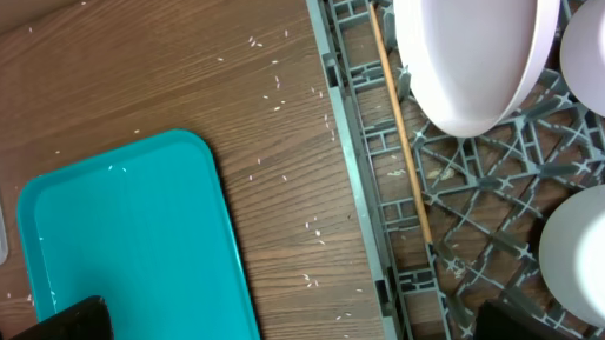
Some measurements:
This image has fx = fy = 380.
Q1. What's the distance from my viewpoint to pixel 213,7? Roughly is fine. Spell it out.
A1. Four hundred fifty-seven millimetres.

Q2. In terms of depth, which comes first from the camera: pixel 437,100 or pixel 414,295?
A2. Pixel 437,100.

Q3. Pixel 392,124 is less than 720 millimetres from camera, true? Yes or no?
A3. Yes.

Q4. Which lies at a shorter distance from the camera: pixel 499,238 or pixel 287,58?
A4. Pixel 499,238.

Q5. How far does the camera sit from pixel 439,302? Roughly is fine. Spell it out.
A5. Three hundred sixty-nine millimetres.

